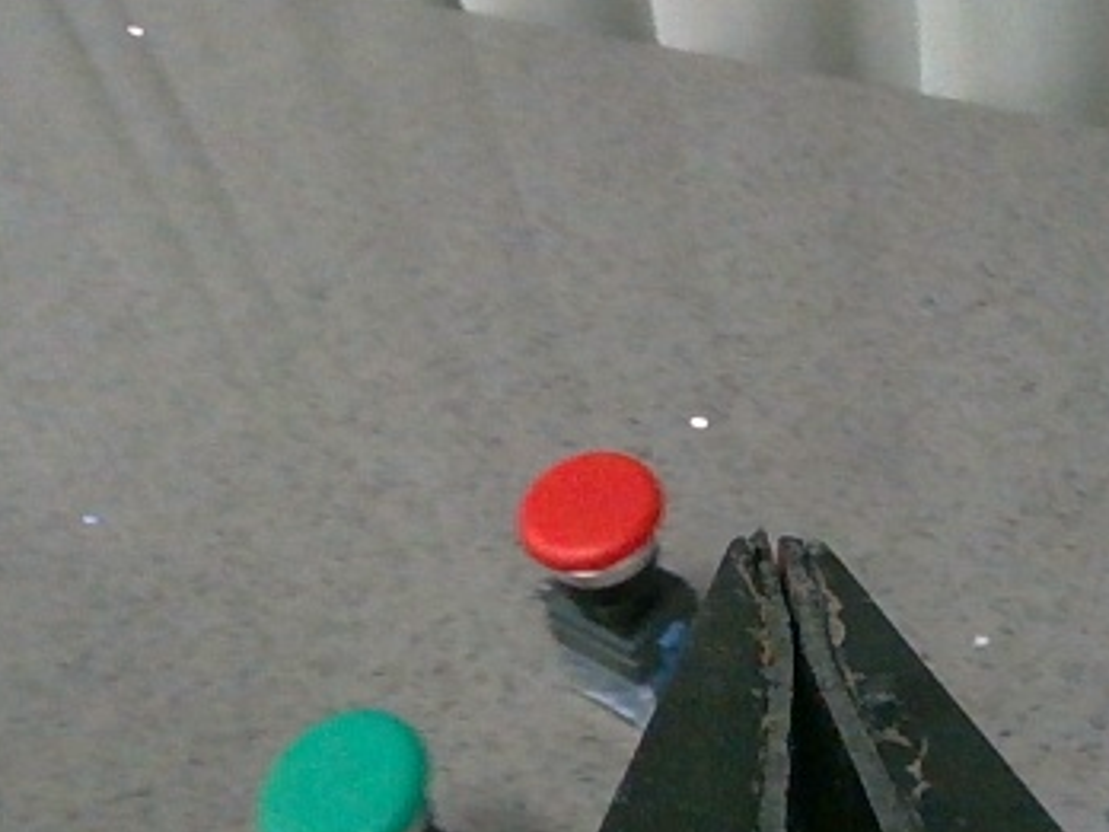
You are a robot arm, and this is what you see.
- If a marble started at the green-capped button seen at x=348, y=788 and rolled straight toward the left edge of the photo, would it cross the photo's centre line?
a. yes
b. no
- b
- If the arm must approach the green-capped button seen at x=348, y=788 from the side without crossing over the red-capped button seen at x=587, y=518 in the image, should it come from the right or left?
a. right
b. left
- b
